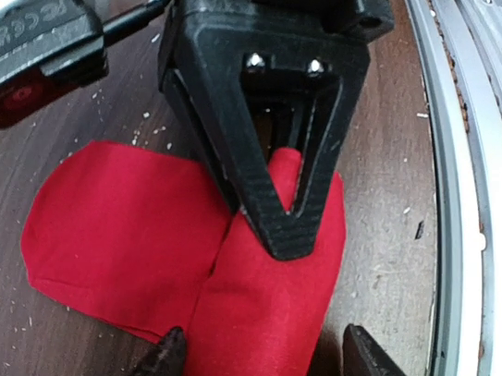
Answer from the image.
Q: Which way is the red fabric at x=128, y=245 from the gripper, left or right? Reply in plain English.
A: The red fabric at x=128, y=245 is positioned to the gripper's left.
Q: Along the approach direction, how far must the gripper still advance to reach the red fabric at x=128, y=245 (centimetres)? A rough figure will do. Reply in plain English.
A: In the pointing direction, the distance still to close between the jaws and the red fabric at x=128, y=245 is 4 centimetres.
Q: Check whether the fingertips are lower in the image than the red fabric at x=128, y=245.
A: Yes.
